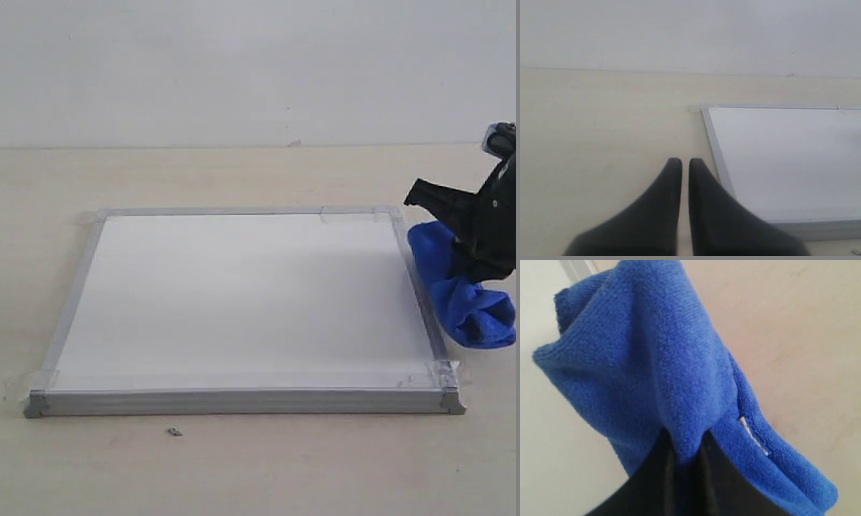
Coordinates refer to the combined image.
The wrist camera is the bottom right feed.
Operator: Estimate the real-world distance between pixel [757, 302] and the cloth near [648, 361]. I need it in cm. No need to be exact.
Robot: I'd say 8cm.
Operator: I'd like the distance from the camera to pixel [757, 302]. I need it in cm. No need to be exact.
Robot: Depth: 16cm.
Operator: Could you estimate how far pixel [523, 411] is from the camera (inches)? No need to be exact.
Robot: Depth: 8in.
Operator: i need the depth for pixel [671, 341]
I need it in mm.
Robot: I'd say 110mm.
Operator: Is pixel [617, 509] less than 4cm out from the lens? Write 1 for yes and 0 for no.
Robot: 0
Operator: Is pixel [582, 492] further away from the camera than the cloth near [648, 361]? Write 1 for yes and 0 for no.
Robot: 1
